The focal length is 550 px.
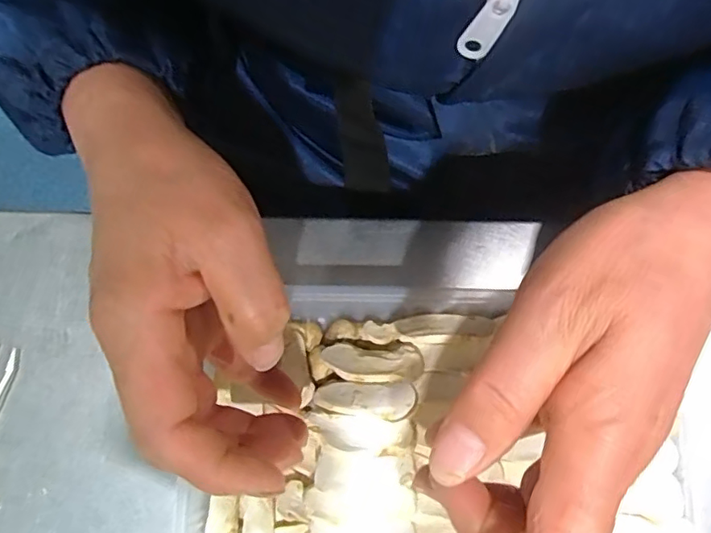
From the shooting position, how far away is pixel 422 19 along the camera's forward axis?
0.194m

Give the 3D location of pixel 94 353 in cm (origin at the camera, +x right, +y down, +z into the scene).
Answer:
(-13.4, 4.5, 28.4)

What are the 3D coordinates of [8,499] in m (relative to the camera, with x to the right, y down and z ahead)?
(-0.168, 0.114, 0.264)

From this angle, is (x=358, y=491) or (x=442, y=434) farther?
(x=358, y=491)

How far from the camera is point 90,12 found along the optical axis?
22.3 cm

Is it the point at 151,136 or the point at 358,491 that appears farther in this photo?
the point at 358,491

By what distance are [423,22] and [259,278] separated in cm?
10.4

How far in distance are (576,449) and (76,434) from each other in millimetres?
239

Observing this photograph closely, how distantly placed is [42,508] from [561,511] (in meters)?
0.247

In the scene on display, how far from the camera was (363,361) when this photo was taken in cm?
25.5

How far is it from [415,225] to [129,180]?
155 mm

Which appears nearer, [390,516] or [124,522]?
[390,516]

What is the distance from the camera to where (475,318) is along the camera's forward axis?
0.860 feet

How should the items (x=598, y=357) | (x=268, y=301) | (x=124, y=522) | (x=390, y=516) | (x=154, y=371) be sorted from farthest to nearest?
(x=124, y=522) → (x=390, y=516) → (x=268, y=301) → (x=154, y=371) → (x=598, y=357)

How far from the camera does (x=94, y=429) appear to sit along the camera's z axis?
0.894 feet

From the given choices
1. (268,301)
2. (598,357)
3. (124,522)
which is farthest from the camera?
(124,522)

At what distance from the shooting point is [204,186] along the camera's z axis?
0.186 m

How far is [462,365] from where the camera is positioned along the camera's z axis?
0.250 metres

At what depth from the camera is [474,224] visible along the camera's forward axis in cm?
29.6

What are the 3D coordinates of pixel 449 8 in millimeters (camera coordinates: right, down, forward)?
(31, -84, 186)

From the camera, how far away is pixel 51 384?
0.911 feet

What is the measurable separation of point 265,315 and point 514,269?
156mm

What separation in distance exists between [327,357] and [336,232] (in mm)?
72
